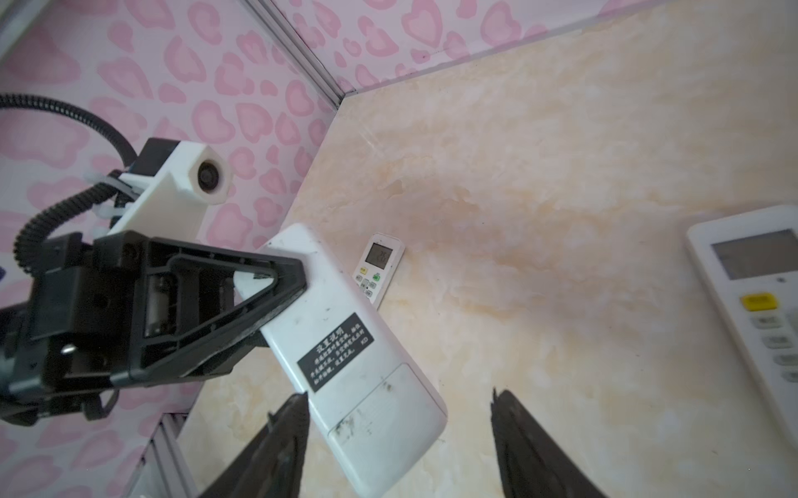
What does the arm have to do, in the gripper's frame, to bring its fingertips to the closed battery cover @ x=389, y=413? Measure in cm.
left: 0.2, down: 3.6 and forward: 2.3
Depth to the remote control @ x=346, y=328, please. Measure in cm. Number only.
14.5
By how much, and which way, is the remote control off to the side of the gripper? Measure in cm.
left: 2.5
